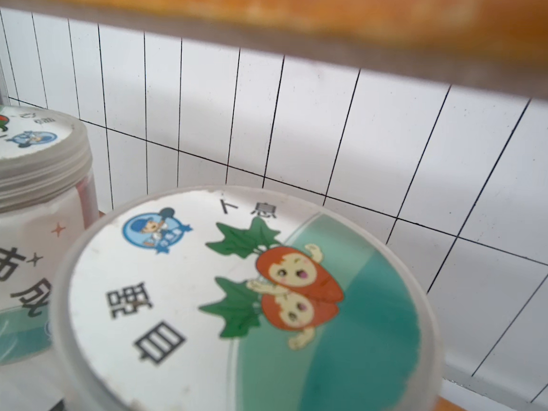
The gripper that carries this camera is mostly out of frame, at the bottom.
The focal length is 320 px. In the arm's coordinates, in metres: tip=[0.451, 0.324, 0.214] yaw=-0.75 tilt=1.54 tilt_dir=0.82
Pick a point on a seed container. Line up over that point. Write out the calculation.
Seed container: at (242, 319)
Going straight down, the gripper lands at: (233, 409)
Offset right in the image ≈ -0.003 m
Offset up in the image ≈ -0.013 m (measured parallel to the ground, though from here the point appears above the landing spot)
Image right, in the arm's axes = (cos(yaw), sin(yaw)) = (cos(-0.75), sin(-0.75)) = (0.732, -0.682)
Image up, in the arm's axes = (-sin(yaw), cos(yaw)) = (0.682, 0.732)
Move = offset right × image right + offset up × image up = -0.003 × (0.732, -0.682) + (-0.013) × (0.682, 0.732) = (-0.011, -0.007) m
New position = tip + move = (0.451, 0.324) + (-0.011, -0.007) = (0.440, 0.317) m
Length of the move = √((-0.011)² + (-0.007)²) = 0.013 m
Already lined up (within 0.02 m)? 0.013 < 0.02, so yes
